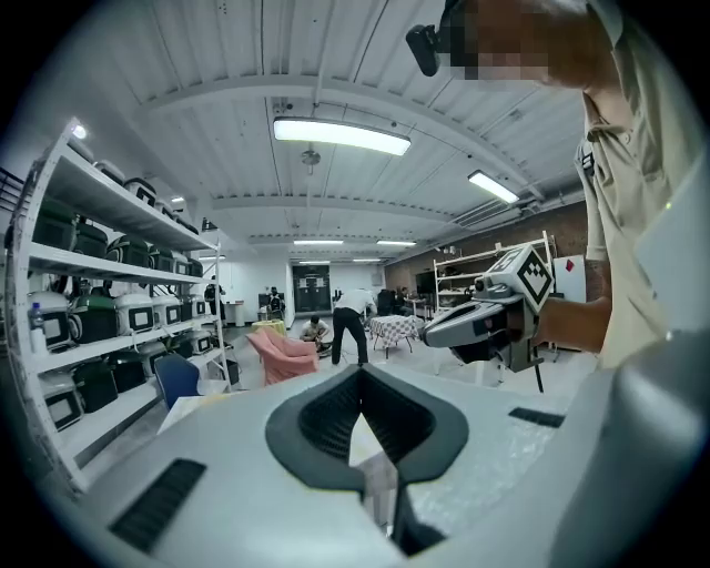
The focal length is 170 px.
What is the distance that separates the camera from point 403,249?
5.313 metres

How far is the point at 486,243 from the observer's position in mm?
3692

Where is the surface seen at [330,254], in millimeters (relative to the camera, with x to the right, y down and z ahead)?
(-841, -866, 5192)

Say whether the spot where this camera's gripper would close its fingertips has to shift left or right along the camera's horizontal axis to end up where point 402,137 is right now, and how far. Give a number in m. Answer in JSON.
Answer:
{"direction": "right", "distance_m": 0.398}

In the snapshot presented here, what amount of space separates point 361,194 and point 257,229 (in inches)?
109.16

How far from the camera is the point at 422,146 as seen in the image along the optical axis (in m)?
1.656

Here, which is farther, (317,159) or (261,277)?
(261,277)

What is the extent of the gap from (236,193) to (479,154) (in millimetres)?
3568

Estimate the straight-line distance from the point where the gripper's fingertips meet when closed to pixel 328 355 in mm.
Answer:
3688

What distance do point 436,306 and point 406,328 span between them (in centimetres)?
273.6

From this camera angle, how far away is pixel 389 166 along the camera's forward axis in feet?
6.840

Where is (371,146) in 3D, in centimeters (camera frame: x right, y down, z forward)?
(13.1, -125.0, 130.4)

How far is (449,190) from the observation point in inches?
102.33

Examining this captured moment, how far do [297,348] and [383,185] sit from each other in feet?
9.182

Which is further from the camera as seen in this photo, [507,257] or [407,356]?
[407,356]

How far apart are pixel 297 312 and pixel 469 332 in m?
5.527

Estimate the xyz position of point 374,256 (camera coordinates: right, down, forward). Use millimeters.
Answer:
(574, -828, 5426)

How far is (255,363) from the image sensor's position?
267.1cm

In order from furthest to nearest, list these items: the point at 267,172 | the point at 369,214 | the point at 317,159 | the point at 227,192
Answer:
the point at 369,214 → the point at 227,192 → the point at 267,172 → the point at 317,159

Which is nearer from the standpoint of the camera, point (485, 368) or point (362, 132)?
point (362, 132)

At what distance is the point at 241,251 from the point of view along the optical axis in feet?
15.372

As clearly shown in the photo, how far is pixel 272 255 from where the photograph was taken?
4.887 metres

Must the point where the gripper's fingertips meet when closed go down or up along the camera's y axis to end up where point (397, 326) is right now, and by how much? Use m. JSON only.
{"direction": "down", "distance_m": 0.749}

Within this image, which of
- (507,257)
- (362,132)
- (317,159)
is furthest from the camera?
(317,159)

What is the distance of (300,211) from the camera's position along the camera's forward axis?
3223mm

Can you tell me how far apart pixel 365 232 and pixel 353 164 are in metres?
2.773

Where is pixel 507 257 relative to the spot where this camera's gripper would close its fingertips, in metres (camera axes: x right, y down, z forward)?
(0.214, -0.089, 0.088)
